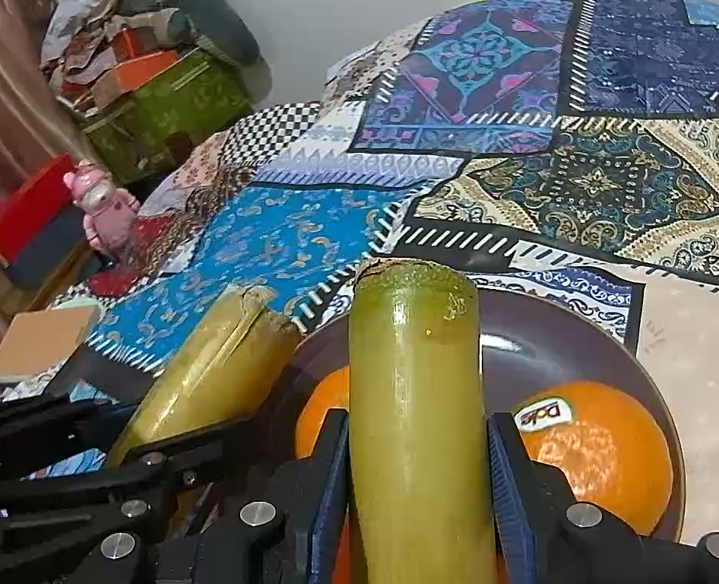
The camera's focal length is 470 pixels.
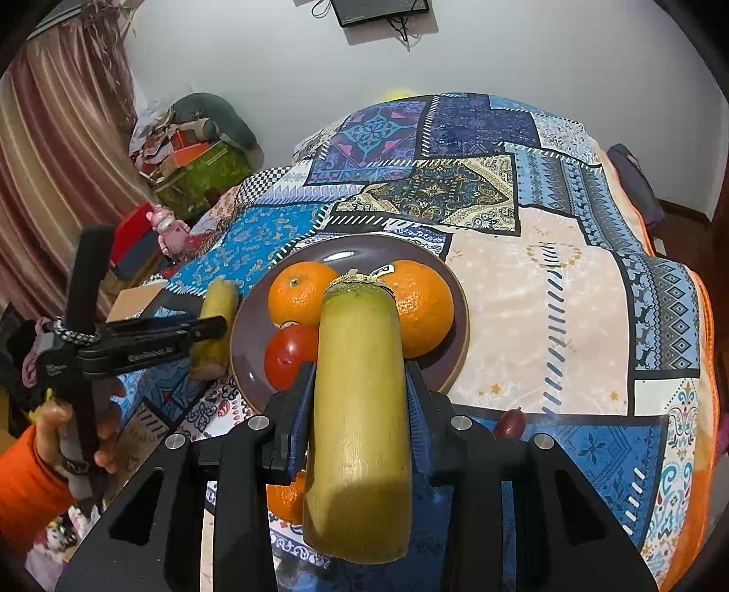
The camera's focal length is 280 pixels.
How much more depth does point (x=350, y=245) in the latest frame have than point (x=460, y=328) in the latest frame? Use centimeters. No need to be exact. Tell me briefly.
Point (x=350, y=245) in the latest frame is 8 centimeters farther back.
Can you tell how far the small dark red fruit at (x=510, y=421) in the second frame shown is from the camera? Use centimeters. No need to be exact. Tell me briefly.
14 centimeters.
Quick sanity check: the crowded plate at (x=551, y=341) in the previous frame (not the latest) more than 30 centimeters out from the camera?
No.
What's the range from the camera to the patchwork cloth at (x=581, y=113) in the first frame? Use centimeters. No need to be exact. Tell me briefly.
Somewhere near 37 centimeters.
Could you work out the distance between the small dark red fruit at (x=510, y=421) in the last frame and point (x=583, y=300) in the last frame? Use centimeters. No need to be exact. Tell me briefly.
11 centimeters or so.
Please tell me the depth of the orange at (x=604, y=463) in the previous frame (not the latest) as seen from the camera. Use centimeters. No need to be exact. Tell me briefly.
12 centimeters from the camera.
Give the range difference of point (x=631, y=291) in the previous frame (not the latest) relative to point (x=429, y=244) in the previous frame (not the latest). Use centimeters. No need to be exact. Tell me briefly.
Close to -9 centimeters.
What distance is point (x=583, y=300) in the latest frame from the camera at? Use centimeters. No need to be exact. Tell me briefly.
16 centimeters or so.
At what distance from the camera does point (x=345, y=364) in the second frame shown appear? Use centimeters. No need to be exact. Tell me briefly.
Depth: 10 centimeters.
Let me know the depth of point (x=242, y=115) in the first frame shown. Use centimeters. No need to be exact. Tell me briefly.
164 centimeters, roughly.
